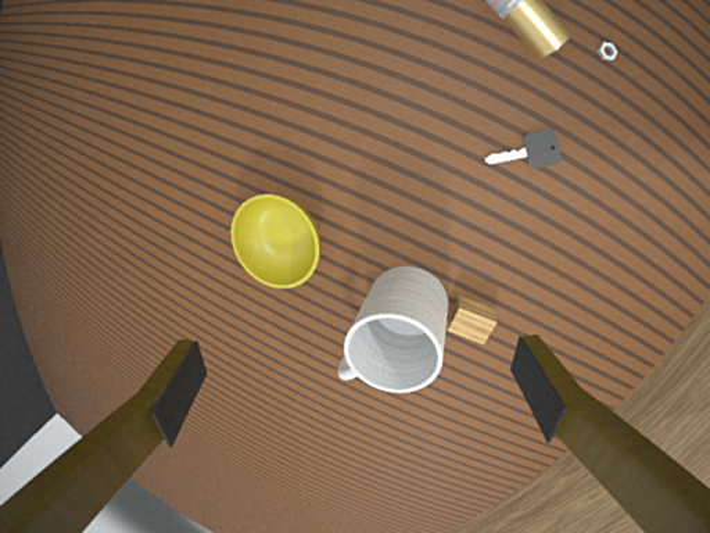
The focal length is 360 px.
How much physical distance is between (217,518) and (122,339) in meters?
0.651

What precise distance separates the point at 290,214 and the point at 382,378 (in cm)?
16.4

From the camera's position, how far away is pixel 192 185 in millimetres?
338

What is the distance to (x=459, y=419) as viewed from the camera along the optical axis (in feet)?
1.211

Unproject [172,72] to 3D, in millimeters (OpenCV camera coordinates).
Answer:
(-185, -197, 291)

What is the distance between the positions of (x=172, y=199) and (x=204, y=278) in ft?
0.321

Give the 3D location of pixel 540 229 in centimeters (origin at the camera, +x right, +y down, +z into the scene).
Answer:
(15.2, -3.0, 26.4)

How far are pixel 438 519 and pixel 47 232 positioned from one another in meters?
0.844

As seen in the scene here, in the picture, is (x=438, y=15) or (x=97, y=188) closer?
(x=438, y=15)

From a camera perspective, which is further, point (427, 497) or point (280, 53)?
point (427, 497)

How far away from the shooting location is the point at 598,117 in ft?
0.698

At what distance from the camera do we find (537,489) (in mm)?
611

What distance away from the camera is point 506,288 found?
0.292 meters

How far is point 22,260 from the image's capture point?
1.802ft

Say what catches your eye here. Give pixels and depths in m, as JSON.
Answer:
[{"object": "block", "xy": [472, 319], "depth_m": 0.290}, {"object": "key", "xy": [534, 150], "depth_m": 0.237}, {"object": "nut", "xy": [612, 52], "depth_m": 0.185}, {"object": "bowl", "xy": [276, 240], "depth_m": 0.332}, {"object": "battery", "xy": [533, 24], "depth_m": 0.177}, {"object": "mug", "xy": [398, 342], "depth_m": 0.325}]

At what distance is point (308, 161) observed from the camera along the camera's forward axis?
0.969 ft

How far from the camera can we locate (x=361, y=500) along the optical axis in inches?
19.75

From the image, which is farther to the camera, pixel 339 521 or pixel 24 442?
pixel 24 442
